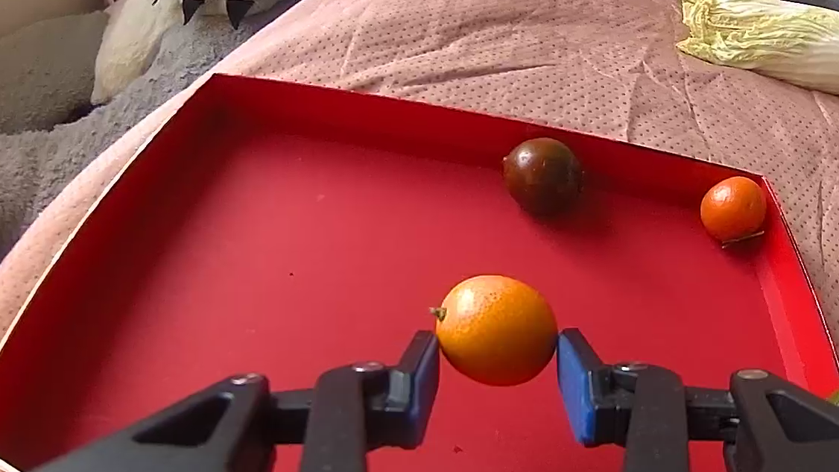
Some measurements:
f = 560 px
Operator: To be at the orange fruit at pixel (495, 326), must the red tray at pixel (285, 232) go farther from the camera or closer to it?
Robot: closer
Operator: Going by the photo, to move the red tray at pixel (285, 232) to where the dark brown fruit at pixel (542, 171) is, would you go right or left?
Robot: right
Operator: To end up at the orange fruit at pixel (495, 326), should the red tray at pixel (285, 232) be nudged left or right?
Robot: right
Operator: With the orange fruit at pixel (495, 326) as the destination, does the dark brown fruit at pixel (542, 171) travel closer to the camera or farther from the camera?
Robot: closer
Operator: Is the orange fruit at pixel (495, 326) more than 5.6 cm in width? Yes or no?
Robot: no
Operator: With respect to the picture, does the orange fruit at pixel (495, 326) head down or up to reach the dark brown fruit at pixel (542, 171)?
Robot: up
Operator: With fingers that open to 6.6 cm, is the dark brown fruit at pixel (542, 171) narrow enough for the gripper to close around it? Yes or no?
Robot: yes
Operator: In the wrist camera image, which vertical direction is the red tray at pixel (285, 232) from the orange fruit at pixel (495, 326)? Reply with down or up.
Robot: up
